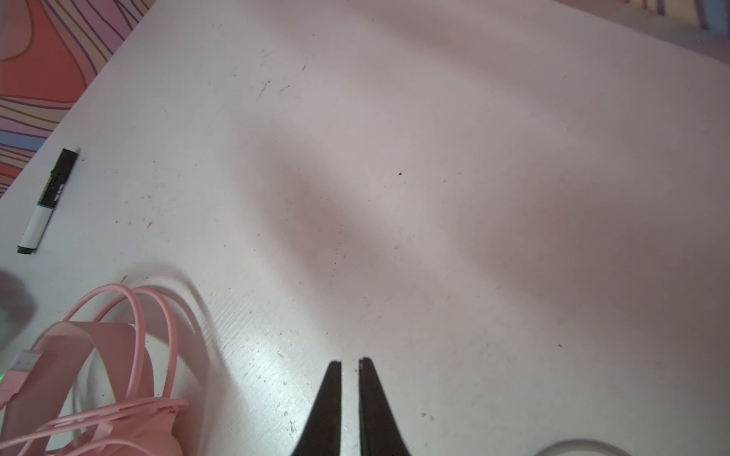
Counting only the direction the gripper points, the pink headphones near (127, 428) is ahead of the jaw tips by 4.1cm.
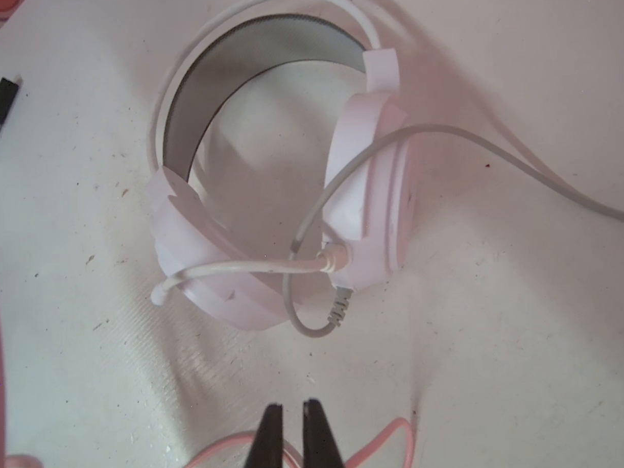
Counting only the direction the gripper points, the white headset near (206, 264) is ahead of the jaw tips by 5.3cm.
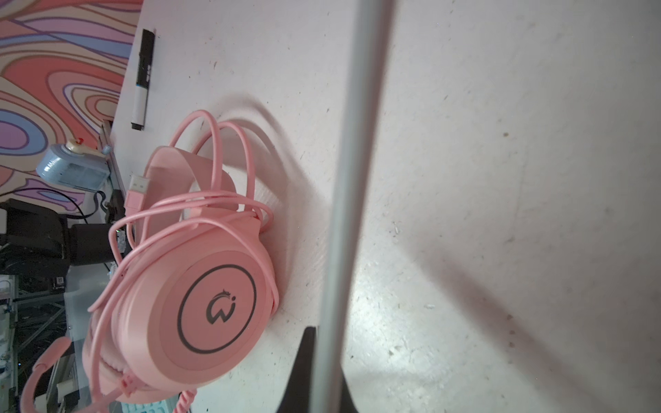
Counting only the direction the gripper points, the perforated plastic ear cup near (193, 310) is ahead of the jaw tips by 3.5cm.
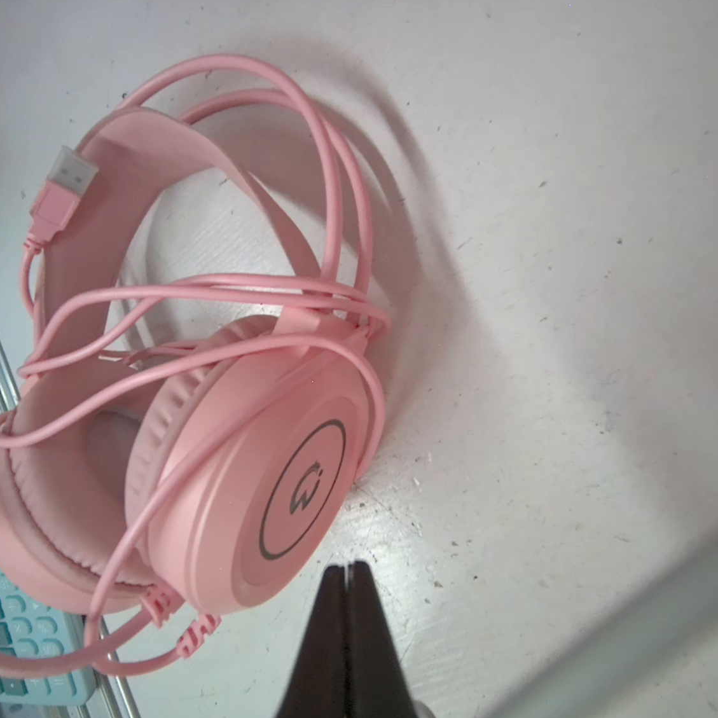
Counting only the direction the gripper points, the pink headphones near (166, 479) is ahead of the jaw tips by 2.8cm.
